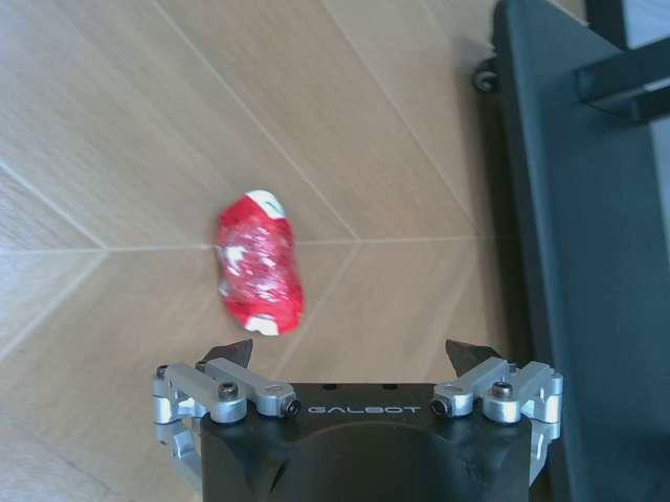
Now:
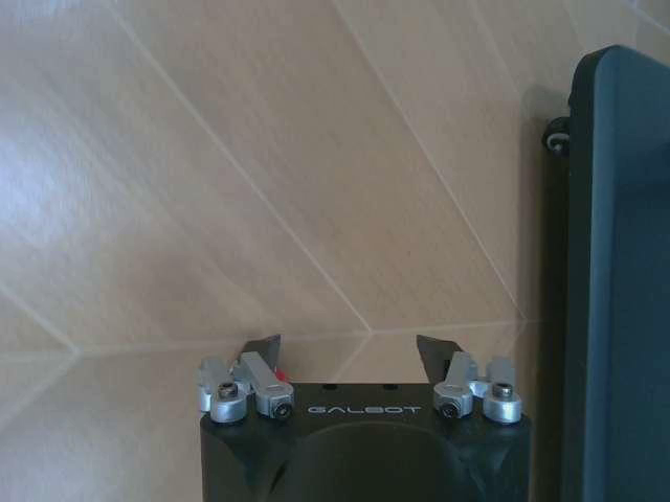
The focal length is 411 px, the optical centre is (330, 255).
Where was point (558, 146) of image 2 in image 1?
[486, 84]
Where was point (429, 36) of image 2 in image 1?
out of view
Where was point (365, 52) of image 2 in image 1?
out of view
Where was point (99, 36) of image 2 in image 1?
out of view
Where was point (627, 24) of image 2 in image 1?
out of view
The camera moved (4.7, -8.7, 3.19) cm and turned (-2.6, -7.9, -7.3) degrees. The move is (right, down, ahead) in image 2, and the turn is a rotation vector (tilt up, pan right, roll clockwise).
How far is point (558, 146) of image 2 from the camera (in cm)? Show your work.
In image 1: (486, 84)
Lens distortion: small
With the camera's turn undone = (486, 84) rotated by (2.6, 7.9, 7.3) degrees = (583, 76)
Shift in y = 76 - 146 = -70 px
Pixels from centre = 76 - 255 = -179 px
Depth = (focal length × move down - pixels from centre × move ahead) / shift = (411 × (-8.7) - (-179) × 3.19) / (-70) = (-3575.7 - (-571.01)) / (-70) = -3004.69 / (-70) = 42.9 cm
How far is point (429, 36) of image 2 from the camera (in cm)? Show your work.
In image 1: out of view, so can't triangulate
Estimated depth ≈ 35.7 cm
